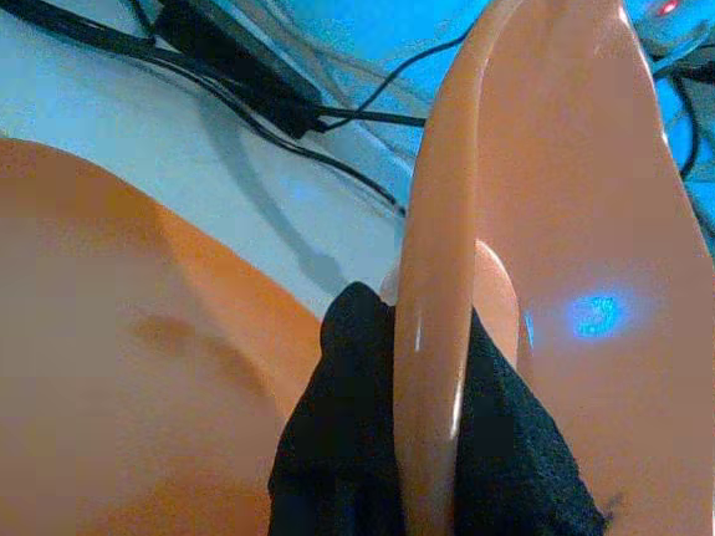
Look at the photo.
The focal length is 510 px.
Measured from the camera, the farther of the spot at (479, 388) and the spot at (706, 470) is the spot at (706, 470).
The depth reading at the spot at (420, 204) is 6.3 centimetres.
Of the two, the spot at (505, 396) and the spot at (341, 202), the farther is the spot at (341, 202).
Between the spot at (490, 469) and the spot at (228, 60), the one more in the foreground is the spot at (490, 469).
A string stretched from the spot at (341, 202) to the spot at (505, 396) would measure 34.7 centimetres.
